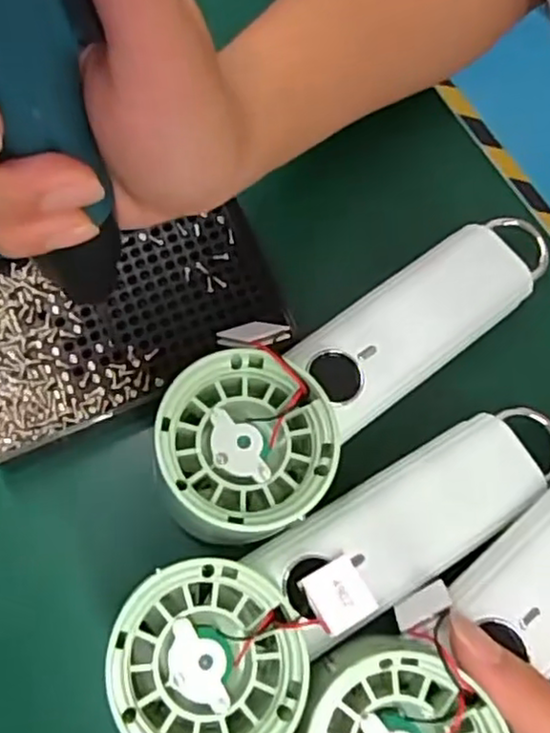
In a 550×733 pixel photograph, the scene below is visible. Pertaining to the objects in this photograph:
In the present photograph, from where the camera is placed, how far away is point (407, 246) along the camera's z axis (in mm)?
362

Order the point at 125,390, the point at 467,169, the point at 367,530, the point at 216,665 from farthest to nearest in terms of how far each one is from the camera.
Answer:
the point at 467,169, the point at 125,390, the point at 367,530, the point at 216,665

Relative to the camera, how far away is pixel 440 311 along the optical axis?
280 mm

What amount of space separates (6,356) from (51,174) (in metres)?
0.14

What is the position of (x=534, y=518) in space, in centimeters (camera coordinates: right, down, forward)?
(9.5, 5.6, 26.2)

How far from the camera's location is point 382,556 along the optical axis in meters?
0.25

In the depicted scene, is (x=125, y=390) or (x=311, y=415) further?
(x=125, y=390)

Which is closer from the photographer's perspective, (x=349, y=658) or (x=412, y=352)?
(x=349, y=658)

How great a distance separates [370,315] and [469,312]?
43 millimetres

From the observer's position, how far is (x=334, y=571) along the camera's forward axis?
0.780 feet

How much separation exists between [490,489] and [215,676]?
12.3cm

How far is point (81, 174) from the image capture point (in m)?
0.16

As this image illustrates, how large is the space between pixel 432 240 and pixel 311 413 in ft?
0.53

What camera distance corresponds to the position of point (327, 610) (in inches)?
9.02

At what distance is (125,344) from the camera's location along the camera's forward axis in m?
0.28

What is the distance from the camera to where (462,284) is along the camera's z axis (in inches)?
11.31

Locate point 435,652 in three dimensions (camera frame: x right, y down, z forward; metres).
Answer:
(0.049, 0.090, 0.222)

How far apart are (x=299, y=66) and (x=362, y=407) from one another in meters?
0.13

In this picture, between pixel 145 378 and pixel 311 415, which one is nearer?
pixel 311 415

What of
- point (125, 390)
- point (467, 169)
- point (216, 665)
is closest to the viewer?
point (216, 665)

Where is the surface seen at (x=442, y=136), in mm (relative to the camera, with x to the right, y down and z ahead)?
(83, -119, 344)

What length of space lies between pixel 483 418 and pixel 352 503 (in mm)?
67

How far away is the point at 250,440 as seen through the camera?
24.0cm
